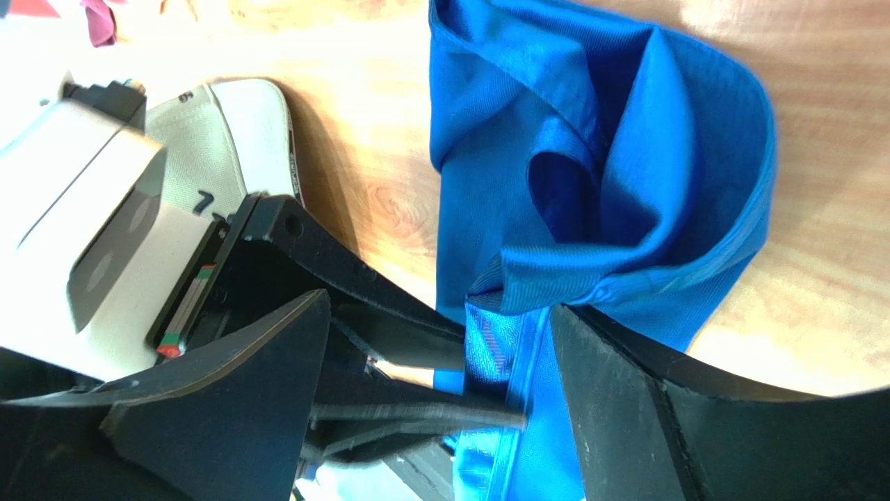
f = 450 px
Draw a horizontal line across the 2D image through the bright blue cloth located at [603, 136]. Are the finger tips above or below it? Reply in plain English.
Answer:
The finger tips appear below the bright blue cloth located at [603, 136] in the 2D image.
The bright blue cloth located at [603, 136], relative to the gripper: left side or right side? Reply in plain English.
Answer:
I'd say right.
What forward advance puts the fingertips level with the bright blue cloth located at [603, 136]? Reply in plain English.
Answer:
About 2.5 centimeters along the axis.
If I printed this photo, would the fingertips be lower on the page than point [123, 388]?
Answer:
No.
